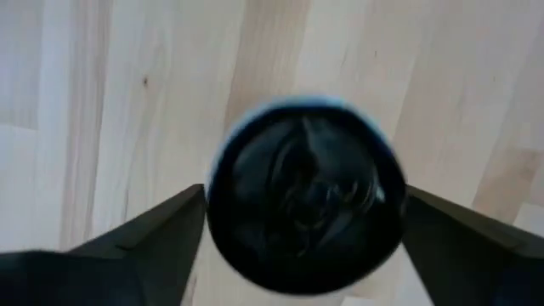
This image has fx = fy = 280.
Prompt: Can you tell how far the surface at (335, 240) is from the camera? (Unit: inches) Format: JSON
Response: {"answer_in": 4.5}

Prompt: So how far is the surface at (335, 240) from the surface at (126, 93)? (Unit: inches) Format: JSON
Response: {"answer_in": 7.3}

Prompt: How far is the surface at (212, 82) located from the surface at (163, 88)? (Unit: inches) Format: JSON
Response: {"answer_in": 1.5}

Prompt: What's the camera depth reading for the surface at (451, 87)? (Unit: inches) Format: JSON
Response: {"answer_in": 8.7}

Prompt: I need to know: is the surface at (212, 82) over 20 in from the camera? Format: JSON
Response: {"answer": false}

